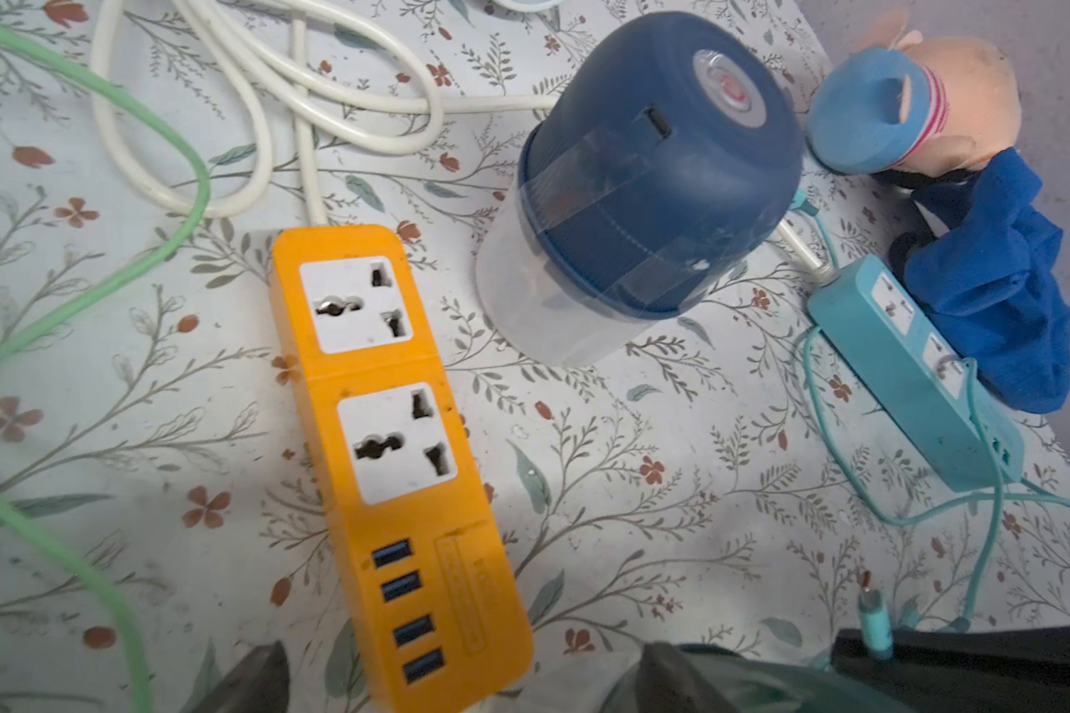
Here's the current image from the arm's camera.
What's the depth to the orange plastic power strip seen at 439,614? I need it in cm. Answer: 14.1cm
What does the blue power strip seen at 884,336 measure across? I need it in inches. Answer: 2.2in
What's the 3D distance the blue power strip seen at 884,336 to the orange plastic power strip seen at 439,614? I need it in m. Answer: 0.319m
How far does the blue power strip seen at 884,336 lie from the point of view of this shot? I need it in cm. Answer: 29.3cm
